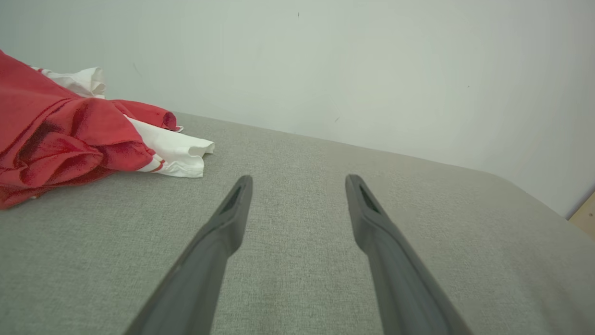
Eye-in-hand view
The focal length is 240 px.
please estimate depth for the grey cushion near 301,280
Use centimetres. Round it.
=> 20 centimetres.
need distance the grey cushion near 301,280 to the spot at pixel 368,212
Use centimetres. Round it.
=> 15 centimetres.
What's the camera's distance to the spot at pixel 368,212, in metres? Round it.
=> 0.08 metres.
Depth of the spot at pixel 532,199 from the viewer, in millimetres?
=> 485 millimetres.
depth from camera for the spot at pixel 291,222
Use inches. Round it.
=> 10 inches.
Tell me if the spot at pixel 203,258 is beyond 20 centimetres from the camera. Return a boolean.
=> False
